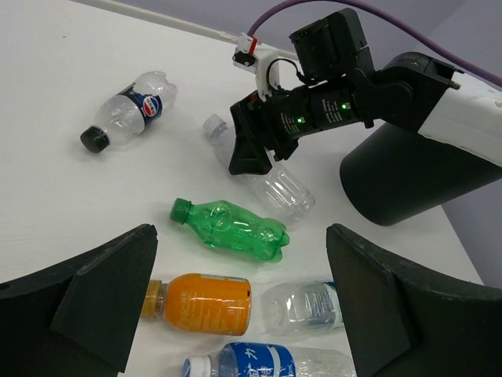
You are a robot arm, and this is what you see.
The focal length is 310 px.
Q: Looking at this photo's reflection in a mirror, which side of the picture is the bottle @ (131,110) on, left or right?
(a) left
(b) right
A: b
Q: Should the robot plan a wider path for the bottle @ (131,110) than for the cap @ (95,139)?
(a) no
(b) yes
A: b
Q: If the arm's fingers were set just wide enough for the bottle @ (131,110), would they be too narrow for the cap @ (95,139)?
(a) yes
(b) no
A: b
